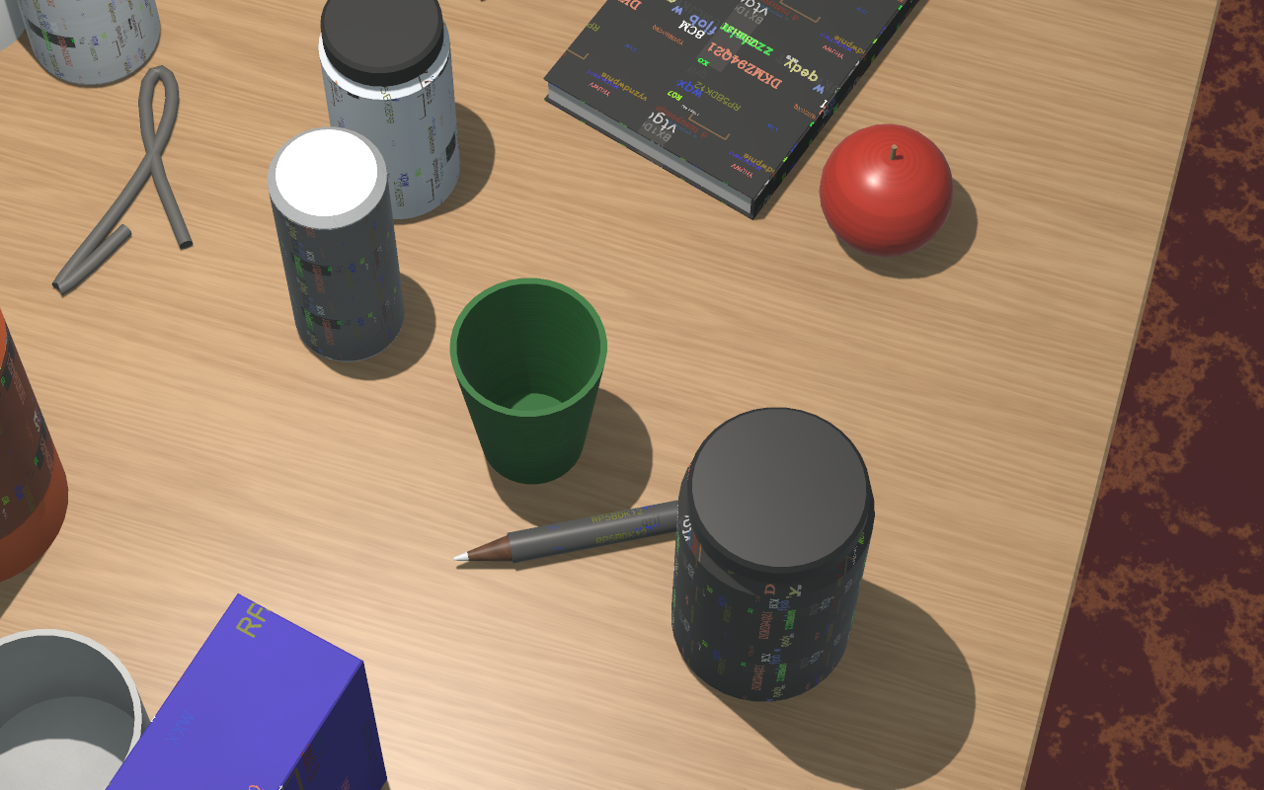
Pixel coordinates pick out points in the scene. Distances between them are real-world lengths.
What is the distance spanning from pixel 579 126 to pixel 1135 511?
0.82 m

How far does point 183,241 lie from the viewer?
136.0 centimetres

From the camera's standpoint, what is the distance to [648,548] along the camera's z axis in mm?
1296

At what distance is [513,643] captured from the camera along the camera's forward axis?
50.13 inches

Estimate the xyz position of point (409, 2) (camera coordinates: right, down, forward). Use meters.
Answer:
(-0.102, -0.180, 1.273)

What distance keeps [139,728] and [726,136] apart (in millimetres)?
422

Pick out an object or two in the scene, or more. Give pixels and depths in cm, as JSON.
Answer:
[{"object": "can", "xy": [338, 242], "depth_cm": 123.3}, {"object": "jar", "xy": [770, 553], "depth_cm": 113.5}]

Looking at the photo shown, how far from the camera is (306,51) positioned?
1.42 meters

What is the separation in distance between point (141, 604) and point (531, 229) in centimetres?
26.8

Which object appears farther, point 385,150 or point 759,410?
point 385,150

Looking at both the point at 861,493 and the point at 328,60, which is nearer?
the point at 861,493

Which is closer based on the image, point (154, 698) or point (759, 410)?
point (759, 410)

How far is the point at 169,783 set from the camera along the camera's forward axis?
1089 millimetres

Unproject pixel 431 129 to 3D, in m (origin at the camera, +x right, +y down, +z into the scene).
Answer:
(-0.095, -0.125, 1.310)

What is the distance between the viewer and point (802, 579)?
3.745 feet

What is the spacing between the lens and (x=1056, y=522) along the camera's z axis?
4.278ft

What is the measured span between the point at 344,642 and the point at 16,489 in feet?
0.54

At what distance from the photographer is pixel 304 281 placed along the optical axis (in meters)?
1.27
